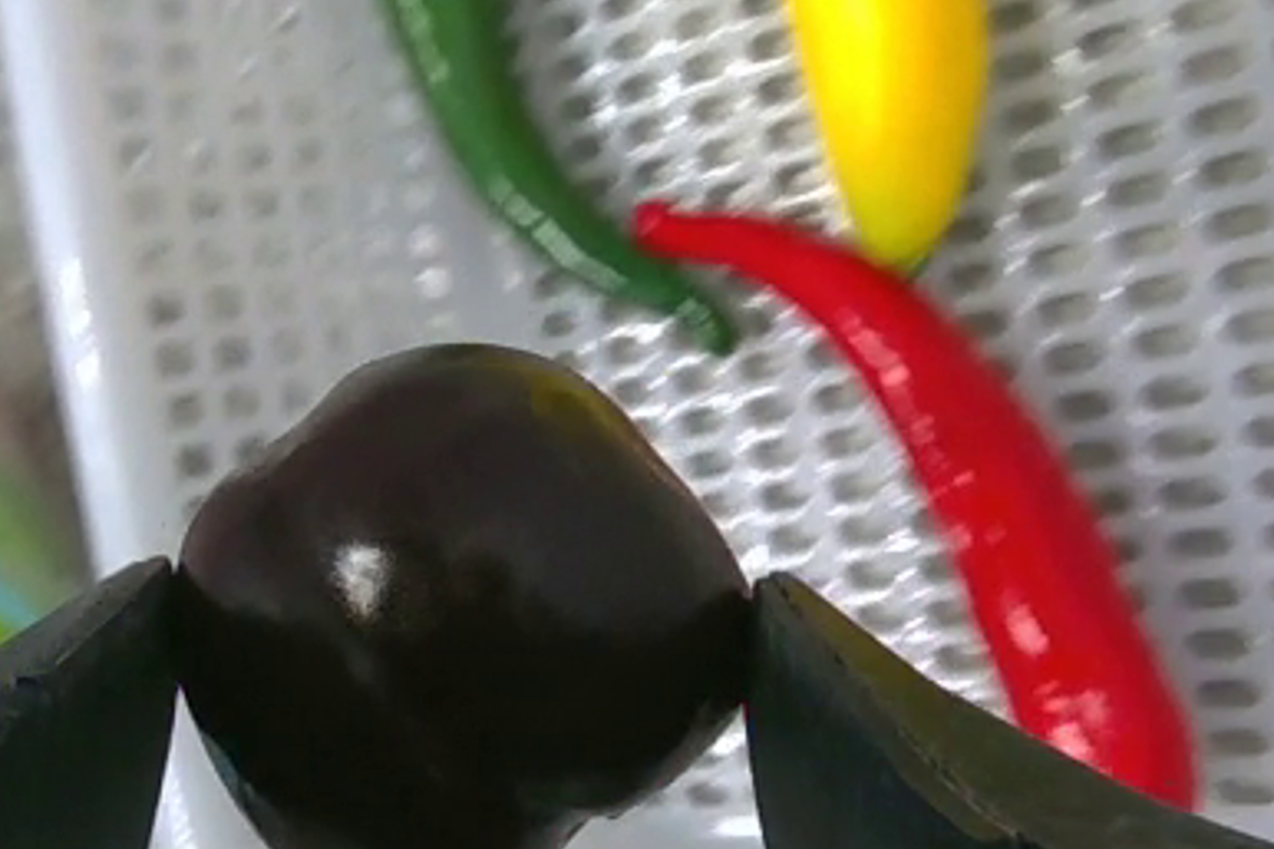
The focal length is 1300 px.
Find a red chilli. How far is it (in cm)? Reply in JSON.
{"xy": [1084, 682], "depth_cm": 22.4}
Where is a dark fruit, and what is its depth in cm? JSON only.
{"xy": [467, 616], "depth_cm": 12.4}
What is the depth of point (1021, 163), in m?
0.25
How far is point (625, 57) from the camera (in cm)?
29.2
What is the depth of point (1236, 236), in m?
0.23
